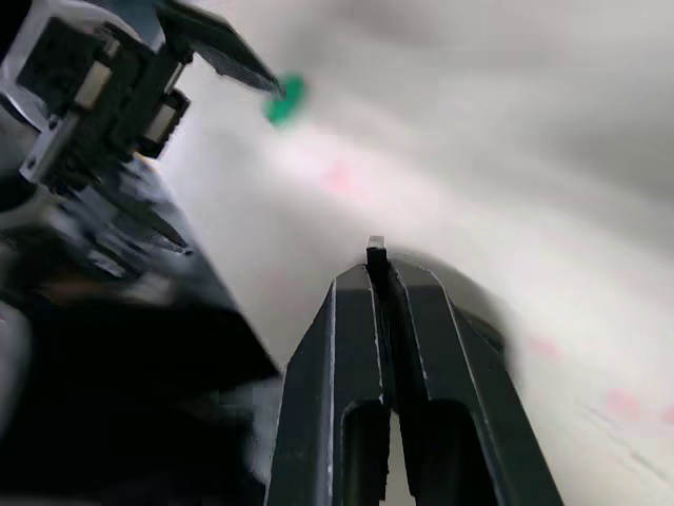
depth at pixel (315, 132) (centimeters):
33.5
farthest of pixel (186, 57) and pixel (324, 127):
pixel (324, 127)
farthest of pixel (631, 462) and pixel (314, 174):
pixel (314, 174)
